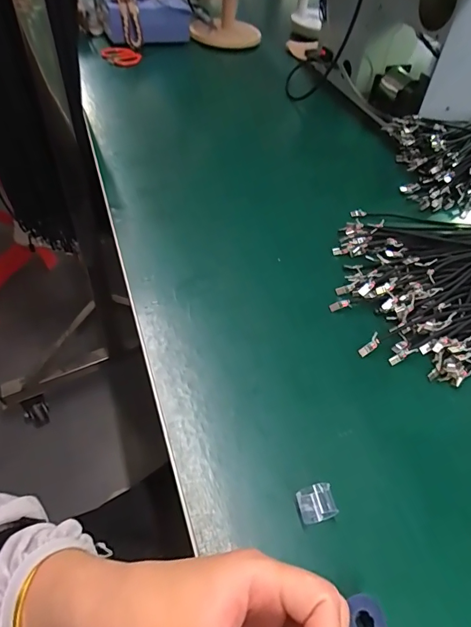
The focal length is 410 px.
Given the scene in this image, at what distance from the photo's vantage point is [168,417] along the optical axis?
0.385 metres

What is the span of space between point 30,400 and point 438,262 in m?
0.996

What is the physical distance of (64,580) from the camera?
23.4 cm

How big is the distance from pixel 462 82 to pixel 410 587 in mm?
742

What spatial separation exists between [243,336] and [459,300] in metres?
0.256

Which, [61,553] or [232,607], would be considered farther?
[61,553]

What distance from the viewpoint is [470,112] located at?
0.714 meters

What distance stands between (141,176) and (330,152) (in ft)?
1.291

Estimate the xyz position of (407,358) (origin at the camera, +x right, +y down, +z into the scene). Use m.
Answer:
(0.183, 0.046, 0.434)

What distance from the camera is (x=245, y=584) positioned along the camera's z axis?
0.662 feet

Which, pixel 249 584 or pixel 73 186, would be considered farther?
pixel 73 186

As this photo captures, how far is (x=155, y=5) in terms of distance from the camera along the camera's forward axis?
884 mm

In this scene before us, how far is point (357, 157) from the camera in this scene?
2.594ft

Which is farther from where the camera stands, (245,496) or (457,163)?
(457,163)

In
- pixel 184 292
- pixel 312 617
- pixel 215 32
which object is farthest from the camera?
pixel 215 32

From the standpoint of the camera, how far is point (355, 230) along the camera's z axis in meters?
0.555

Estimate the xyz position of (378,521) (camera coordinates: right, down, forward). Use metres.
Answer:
(0.118, 0.169, 0.351)

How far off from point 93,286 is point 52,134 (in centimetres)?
51.6

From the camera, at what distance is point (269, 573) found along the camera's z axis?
20.4cm

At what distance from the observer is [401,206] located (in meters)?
0.630

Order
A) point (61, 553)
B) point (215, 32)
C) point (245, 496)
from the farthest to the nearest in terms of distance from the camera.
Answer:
point (215, 32)
point (245, 496)
point (61, 553)

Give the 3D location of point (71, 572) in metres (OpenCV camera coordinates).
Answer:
(-0.087, 0.136, 0.239)

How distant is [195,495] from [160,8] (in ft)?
3.321
